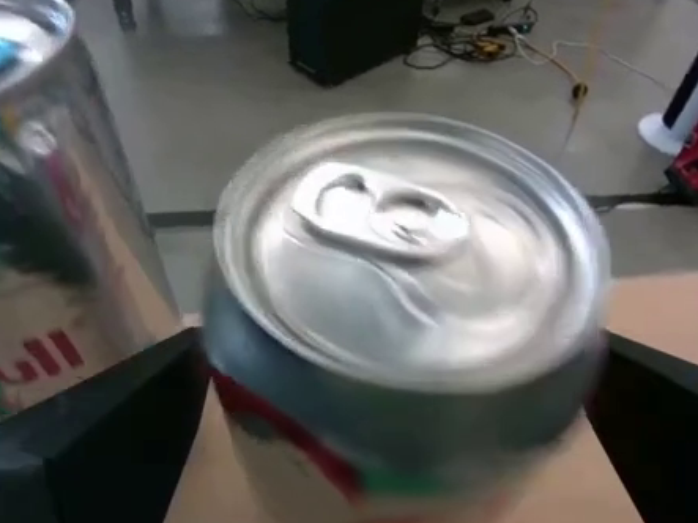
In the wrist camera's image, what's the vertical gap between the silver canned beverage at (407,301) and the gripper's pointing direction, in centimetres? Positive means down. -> -2.4
